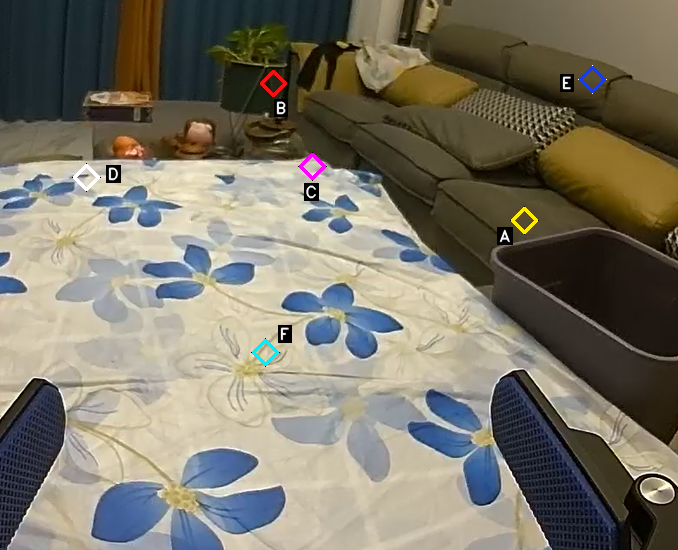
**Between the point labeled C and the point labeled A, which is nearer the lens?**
The point labeled C.

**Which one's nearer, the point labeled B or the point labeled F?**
The point labeled F.

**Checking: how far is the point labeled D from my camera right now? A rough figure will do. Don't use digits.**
Six hundred fourteen millimetres.

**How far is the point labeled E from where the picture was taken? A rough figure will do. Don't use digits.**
Two thousand twenty-five millimetres.

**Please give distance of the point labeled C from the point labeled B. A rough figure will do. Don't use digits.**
Seven hundred eighty-six millimetres.

